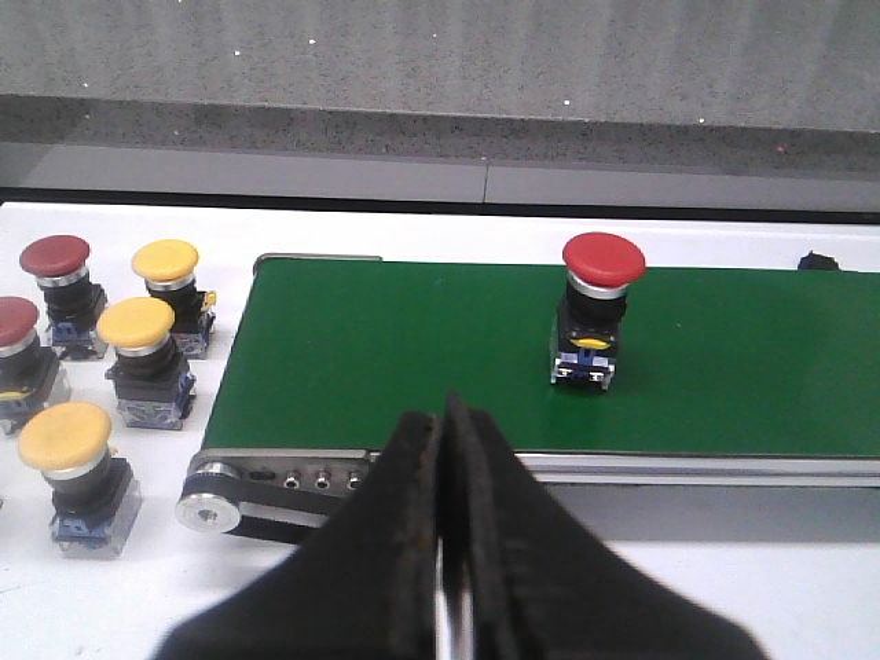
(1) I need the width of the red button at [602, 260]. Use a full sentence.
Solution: The red button at [602, 260] has a width of 0.038 meters.
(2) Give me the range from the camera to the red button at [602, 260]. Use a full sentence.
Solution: The red button at [602, 260] is at a depth of 0.328 meters.
